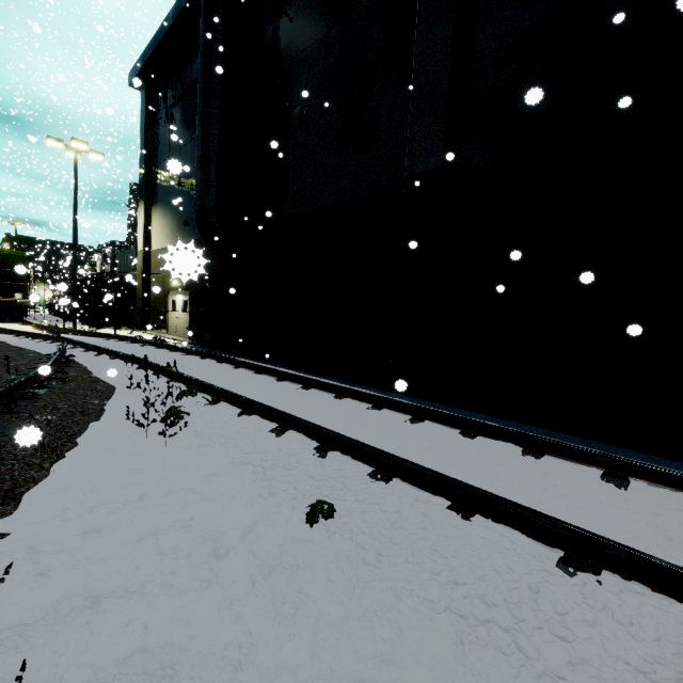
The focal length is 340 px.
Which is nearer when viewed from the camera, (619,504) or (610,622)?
(610,622)

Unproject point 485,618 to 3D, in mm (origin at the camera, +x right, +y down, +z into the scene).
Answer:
(829, 1600, 1973)

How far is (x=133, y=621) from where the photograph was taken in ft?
6.06

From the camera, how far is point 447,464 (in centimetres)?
388

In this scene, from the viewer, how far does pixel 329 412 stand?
5773 millimetres

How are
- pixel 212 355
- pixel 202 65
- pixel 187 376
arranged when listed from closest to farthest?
pixel 187 376
pixel 212 355
pixel 202 65

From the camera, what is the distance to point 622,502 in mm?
3285

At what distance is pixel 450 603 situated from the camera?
6.78ft

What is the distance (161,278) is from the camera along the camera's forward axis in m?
20.1

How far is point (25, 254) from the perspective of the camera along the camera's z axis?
19.5 meters

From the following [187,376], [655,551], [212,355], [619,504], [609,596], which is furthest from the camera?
[212,355]

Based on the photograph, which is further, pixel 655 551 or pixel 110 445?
pixel 110 445

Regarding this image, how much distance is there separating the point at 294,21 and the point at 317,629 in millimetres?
15933

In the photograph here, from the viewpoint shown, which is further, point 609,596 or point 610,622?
point 609,596

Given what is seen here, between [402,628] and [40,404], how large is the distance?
230 inches

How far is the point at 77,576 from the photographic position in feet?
6.96

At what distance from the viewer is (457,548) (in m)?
2.48

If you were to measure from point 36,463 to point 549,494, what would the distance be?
202 inches

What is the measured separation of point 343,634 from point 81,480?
2.87 m

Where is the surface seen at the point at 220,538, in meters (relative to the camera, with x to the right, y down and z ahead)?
(-0.91, 1.47, 2.55)

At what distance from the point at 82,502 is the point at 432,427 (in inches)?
169

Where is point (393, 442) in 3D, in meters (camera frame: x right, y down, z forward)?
(0.69, 1.34, 4.54)

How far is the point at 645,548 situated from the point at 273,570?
2.77m
